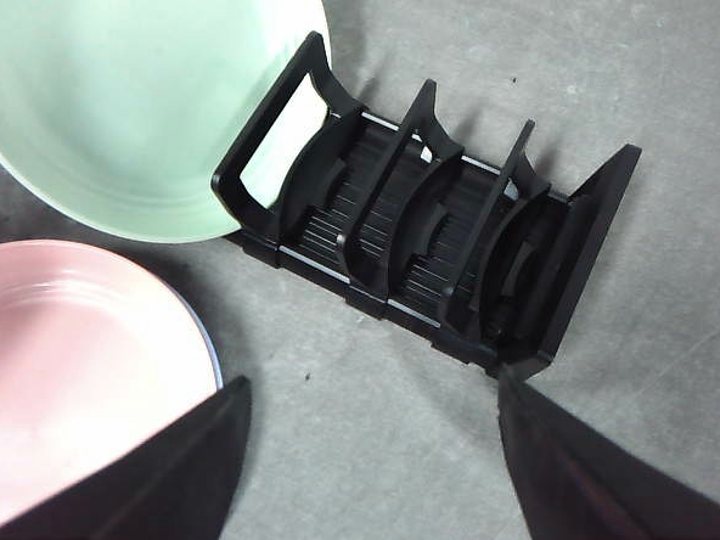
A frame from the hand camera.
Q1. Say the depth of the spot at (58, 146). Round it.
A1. ~26 centimetres.

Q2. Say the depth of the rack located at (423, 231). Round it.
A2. ~32 centimetres.

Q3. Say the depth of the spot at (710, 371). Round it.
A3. ~30 centimetres.

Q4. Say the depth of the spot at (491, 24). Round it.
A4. ~39 centimetres.

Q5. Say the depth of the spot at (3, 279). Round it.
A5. ~31 centimetres.

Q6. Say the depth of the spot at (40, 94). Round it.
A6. ~25 centimetres.

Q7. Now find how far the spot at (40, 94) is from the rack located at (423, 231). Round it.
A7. ~20 centimetres.

